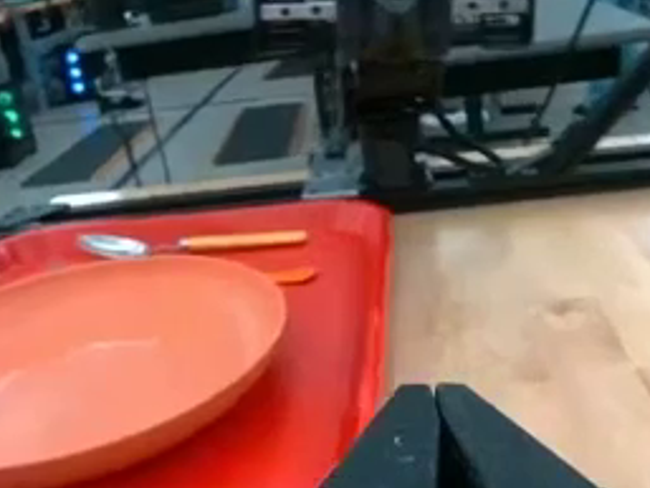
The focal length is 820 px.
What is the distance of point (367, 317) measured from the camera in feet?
1.649

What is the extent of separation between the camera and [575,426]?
1.293 ft

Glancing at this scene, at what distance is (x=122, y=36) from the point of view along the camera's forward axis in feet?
3.784

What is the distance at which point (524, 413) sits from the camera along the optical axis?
0.410 m

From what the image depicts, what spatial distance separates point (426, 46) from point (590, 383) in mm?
232

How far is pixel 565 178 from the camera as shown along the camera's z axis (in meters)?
0.719

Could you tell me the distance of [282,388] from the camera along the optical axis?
1.543 feet

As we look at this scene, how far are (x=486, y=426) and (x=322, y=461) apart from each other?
1.042ft

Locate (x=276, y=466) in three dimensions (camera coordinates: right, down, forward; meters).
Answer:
(-0.023, 0.109, 0.397)

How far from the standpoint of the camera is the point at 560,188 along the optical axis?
717 mm

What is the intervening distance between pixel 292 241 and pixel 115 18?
0.677 metres

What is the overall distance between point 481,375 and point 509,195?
305mm

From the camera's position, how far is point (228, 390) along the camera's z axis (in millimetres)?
413

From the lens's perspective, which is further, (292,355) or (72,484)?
(292,355)

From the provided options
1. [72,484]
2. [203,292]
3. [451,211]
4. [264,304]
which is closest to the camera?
[72,484]

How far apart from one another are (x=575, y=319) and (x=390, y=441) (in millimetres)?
438

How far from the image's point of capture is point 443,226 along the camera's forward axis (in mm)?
690

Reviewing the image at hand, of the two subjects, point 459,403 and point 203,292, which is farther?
point 203,292

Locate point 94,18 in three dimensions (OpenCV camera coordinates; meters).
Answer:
(-0.327, -0.320, 1.205)

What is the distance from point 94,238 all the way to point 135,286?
162 mm

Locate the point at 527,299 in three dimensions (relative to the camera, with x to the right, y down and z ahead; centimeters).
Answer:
(13.4, 3.7, 53.5)

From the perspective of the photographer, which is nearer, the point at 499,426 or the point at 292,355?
the point at 499,426

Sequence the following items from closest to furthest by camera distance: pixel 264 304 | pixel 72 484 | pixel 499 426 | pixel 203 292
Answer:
pixel 499 426 < pixel 72 484 < pixel 264 304 < pixel 203 292
